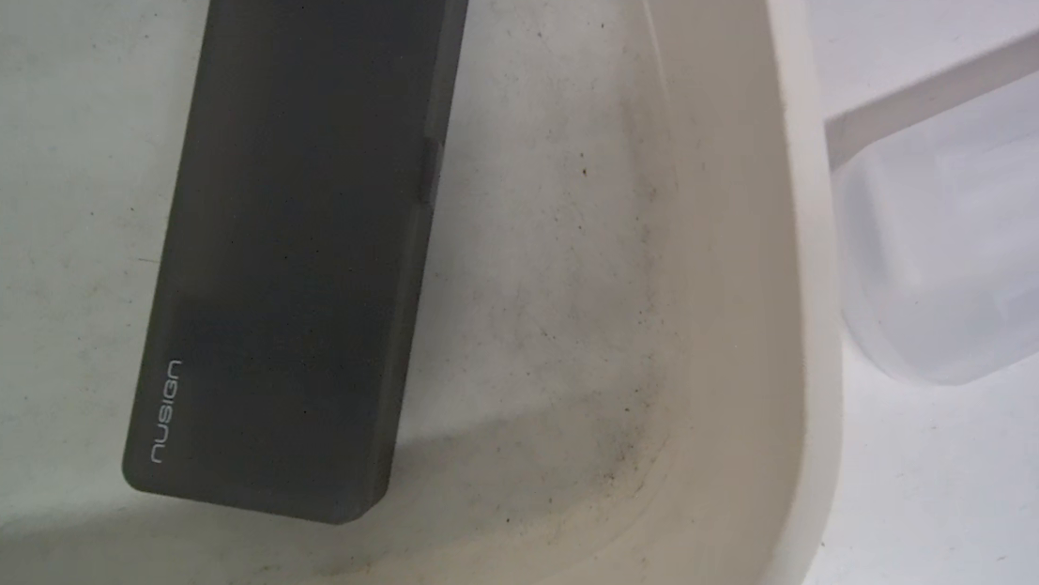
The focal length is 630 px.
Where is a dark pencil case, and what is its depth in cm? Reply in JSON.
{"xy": [308, 164], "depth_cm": 17.6}
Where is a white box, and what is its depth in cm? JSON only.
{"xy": [808, 263], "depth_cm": 12.7}
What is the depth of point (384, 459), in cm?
18.6
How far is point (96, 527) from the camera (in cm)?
20.0
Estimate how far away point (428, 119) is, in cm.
17.8
